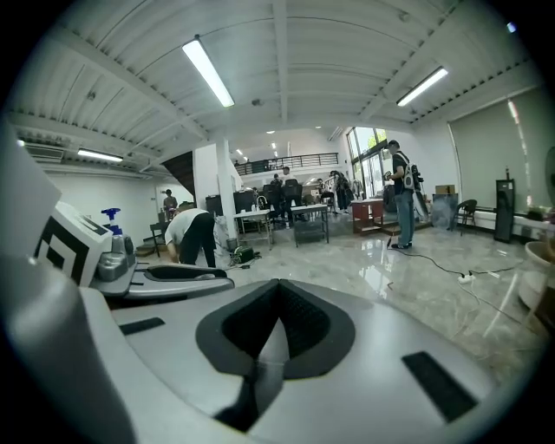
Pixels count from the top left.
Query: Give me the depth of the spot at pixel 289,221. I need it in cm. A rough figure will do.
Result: about 362 cm
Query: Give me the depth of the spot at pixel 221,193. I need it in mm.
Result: about 2901 mm
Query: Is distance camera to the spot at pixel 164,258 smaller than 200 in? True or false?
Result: true
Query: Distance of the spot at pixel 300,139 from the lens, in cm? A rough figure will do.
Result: about 472 cm
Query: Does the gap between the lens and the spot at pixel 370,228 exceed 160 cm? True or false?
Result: true
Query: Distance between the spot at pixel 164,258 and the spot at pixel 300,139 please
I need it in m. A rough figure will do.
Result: about 5.96 m
